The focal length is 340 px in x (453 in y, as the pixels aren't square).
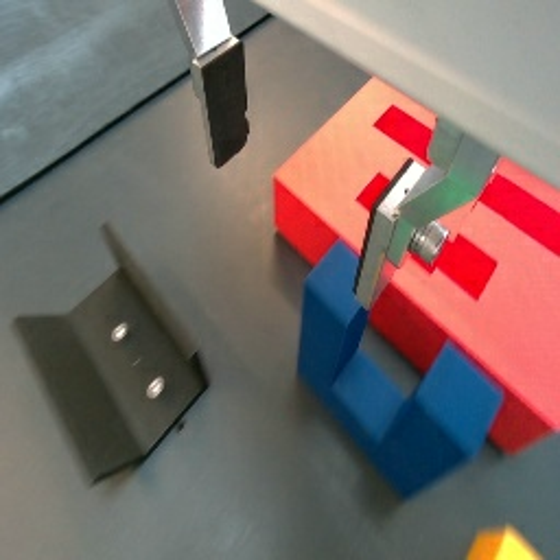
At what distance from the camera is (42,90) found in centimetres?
36.3

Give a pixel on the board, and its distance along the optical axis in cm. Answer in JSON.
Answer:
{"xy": [331, 187], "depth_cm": 27.8}

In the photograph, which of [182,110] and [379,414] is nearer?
[379,414]

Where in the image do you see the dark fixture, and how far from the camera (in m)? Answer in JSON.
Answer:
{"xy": [114, 362], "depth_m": 0.267}

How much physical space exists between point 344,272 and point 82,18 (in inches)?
15.18

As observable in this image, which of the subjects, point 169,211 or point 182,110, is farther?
point 182,110

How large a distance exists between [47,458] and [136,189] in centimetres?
20.3

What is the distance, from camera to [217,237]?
12.86 inches

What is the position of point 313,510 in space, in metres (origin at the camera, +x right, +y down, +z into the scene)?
(0.027, 0.116, 0.228)

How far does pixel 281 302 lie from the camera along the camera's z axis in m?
0.296

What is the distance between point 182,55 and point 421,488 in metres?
0.436

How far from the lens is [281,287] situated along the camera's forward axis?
0.991ft

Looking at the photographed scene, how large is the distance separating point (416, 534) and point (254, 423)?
0.121 m

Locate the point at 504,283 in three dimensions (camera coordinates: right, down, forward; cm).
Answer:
(16.1, 0.2, 23.6)

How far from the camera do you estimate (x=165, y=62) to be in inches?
16.65

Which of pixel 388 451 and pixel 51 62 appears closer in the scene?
pixel 388 451

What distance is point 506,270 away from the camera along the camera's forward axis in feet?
0.791

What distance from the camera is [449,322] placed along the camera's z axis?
0.224m

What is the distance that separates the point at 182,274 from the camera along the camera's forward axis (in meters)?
0.309
